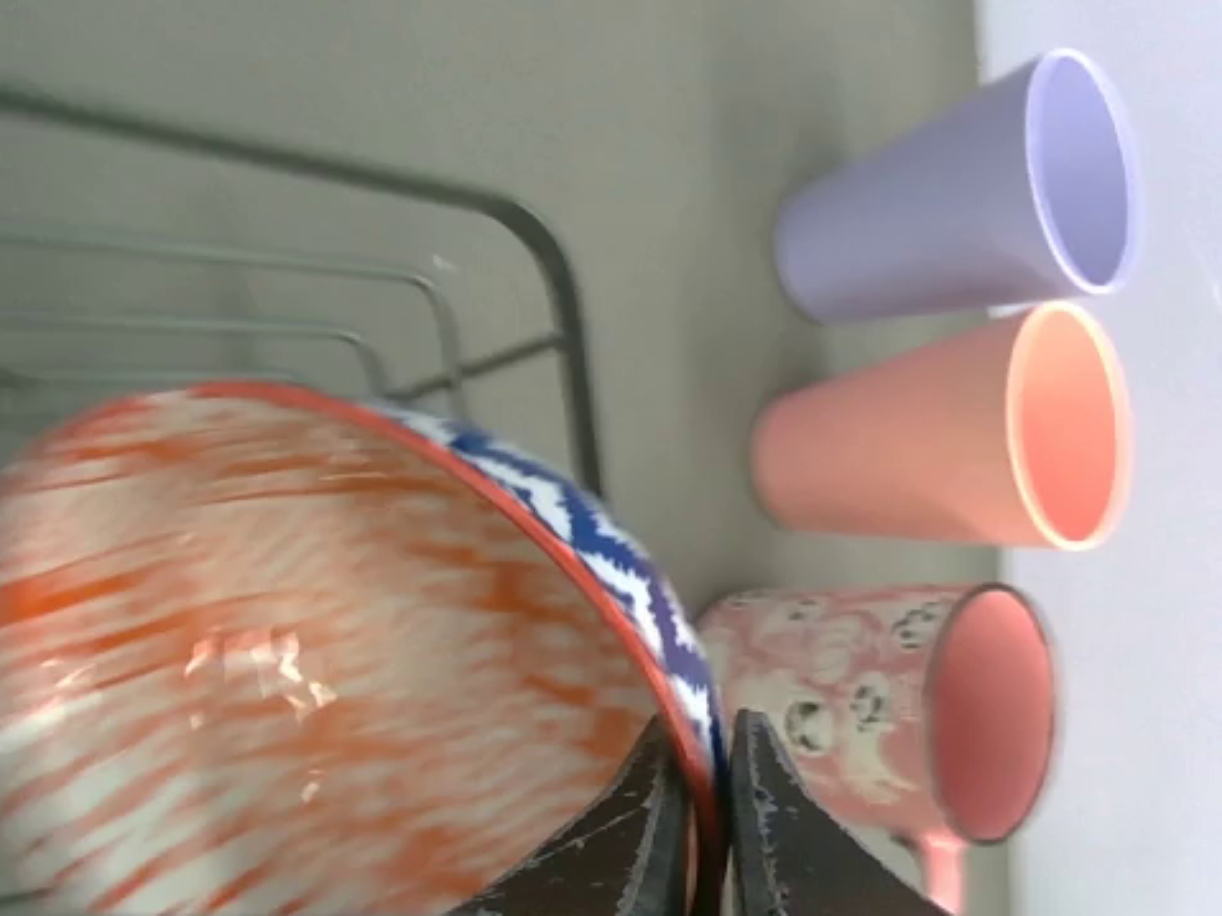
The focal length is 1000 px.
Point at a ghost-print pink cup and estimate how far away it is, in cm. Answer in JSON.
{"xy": [909, 695], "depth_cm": 30.6}
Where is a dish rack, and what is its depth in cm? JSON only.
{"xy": [3, 381], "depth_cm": 23.4}
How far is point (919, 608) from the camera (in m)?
0.323
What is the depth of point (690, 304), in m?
0.396
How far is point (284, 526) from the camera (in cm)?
15.2
